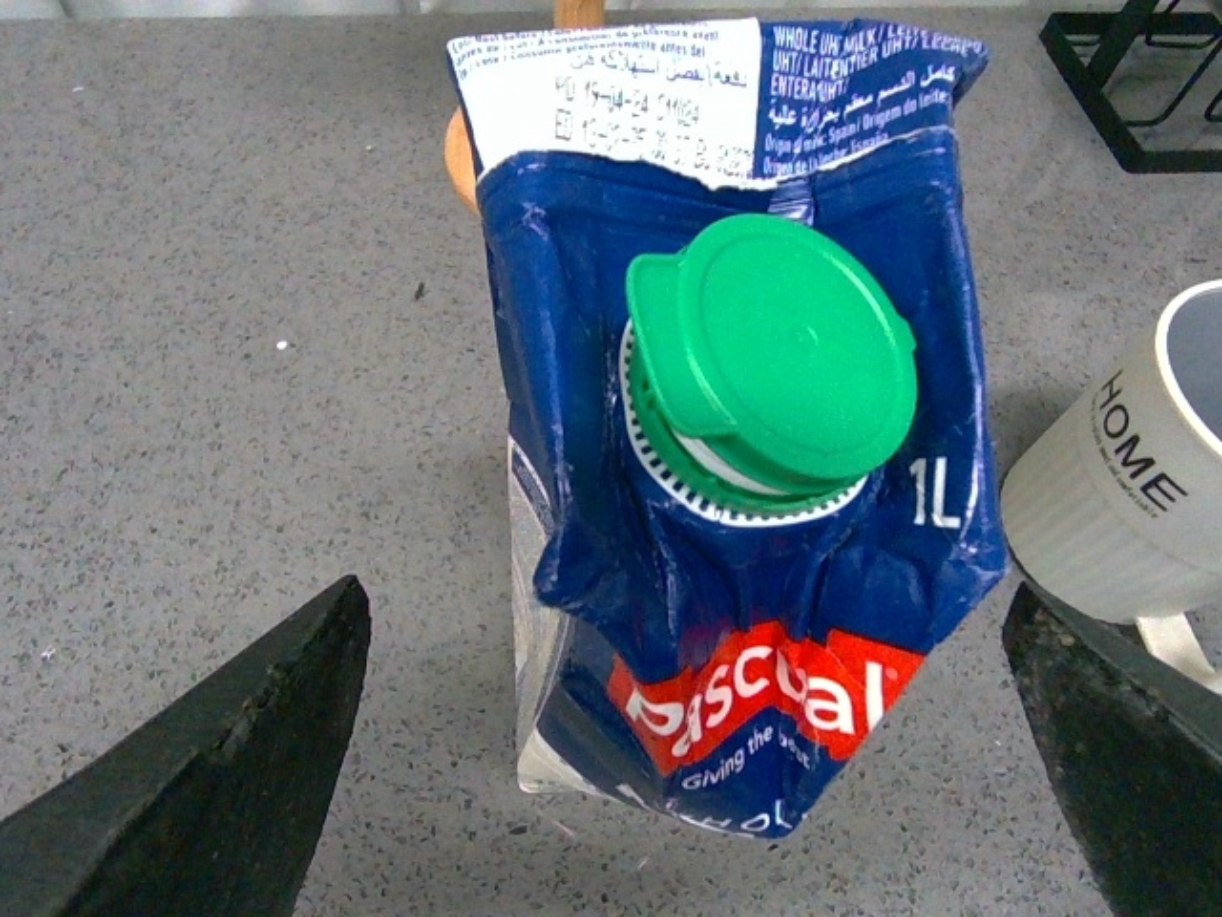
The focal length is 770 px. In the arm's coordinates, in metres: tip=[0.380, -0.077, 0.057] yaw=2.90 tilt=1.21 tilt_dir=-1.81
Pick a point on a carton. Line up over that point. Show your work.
Carton: at (766, 480)
Going straight down, the gripper lands at: (686, 608)
Offset right in the image ≈ 0.004 m
Offset up in the image ≈ -0.004 m
Image right, in the arm's axes = (cos(yaw), sin(yaw)) = (cos(2.90), sin(2.90)) = (-0.971, 0.239)
Image up, in the arm's axes = (-sin(yaw), cos(yaw)) = (-0.239, -0.971)
Move = offset right · image right + offset up · image up = 0.004 · (-0.971, 0.239) + (-0.004) · (-0.239, -0.971) = (-0.003, 0.005) m
New position = tip + move = (0.380, -0.077) + (-0.003, 0.005) = (0.377, -0.072) m
Distance to move = √((-0.003)² + 0.005²) = 0.006 m
Lined up before the move (within 0.02 m)? 0.006 < 0.02, so yes
